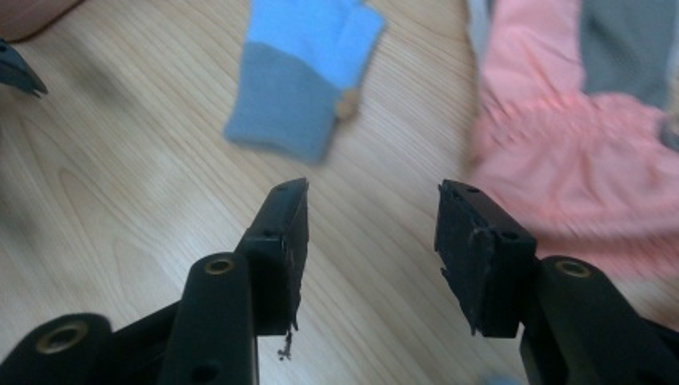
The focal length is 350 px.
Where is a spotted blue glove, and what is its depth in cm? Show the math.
Position in the image: (313, 36)
Edges: (242, 61), (358, 86)
Apparent size = √((358 − 242)² + (86 − 61)²) = 119 px
Real size ≈ 6.9 cm
Depth = focal length × real size ÷ apparent size = 350 × 6.9 ÷ 119 = 20.3 cm
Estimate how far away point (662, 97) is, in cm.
14.5
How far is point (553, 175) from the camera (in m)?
0.13
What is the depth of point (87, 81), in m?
0.22
